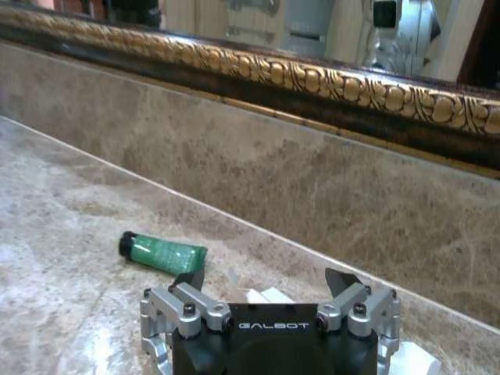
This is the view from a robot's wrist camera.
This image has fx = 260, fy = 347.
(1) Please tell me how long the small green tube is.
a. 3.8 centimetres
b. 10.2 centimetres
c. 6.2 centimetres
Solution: b.
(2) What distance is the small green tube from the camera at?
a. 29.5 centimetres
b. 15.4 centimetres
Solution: a.
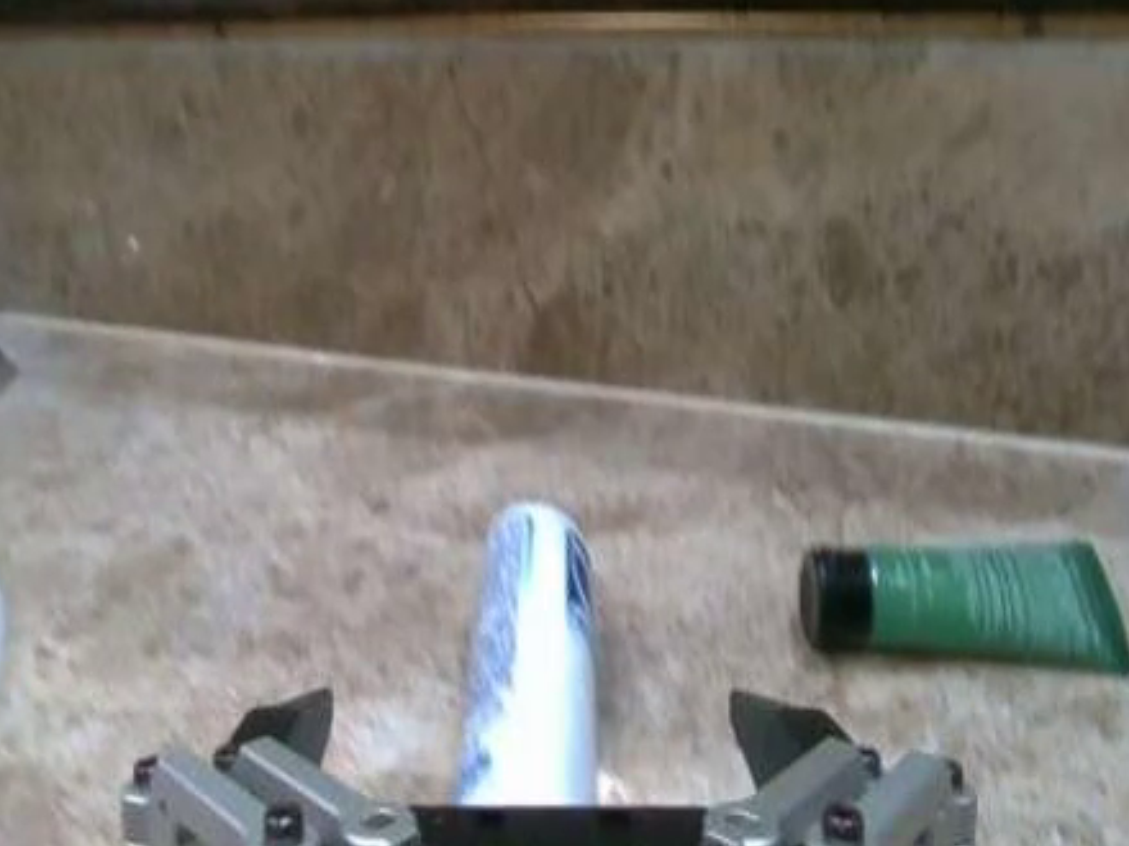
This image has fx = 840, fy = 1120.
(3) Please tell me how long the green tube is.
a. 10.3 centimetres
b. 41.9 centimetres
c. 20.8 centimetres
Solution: a.
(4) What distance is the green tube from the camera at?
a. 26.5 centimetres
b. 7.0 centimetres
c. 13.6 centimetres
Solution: a.
